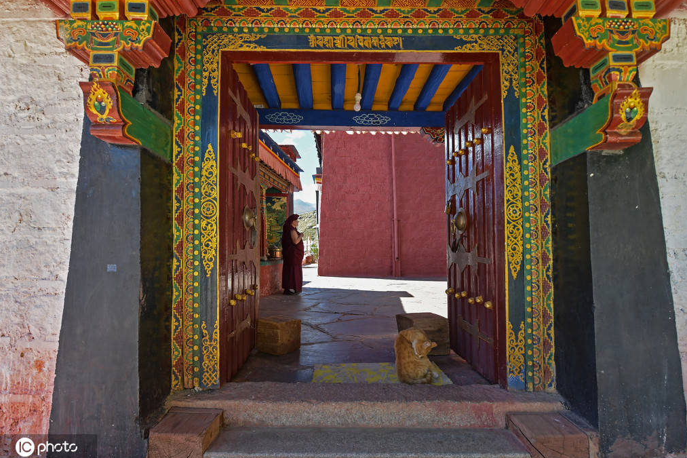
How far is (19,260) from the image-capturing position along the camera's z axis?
214cm

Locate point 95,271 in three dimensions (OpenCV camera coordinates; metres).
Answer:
(-1.38, 0.23, 2.07)

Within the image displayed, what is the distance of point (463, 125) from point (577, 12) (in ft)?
4.54

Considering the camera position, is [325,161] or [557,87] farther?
[325,161]

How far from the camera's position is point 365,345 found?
3.78 m

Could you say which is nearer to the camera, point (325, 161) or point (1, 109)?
point (1, 109)

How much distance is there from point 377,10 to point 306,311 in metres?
4.16

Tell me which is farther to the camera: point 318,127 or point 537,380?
point 318,127

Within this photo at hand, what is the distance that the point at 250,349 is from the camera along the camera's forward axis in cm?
348

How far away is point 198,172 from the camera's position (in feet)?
8.26

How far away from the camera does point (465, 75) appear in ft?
11.7

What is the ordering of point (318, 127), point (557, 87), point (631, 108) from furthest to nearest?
point (318, 127) → point (557, 87) → point (631, 108)

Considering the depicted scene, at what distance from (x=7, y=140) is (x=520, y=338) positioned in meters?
3.39

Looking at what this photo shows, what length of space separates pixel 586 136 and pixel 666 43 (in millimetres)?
831

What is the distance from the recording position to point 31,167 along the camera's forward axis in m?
2.17

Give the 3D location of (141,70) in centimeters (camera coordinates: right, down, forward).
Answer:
(-117, -92, 216)

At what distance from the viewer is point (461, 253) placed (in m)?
3.28

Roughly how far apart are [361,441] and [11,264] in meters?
2.24

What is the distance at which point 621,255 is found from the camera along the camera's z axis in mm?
2059

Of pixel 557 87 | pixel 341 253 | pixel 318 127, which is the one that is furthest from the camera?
pixel 341 253

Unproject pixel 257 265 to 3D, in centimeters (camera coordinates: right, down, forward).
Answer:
(-86, 37, 374)

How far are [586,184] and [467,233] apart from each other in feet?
3.72

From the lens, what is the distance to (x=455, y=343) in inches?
139
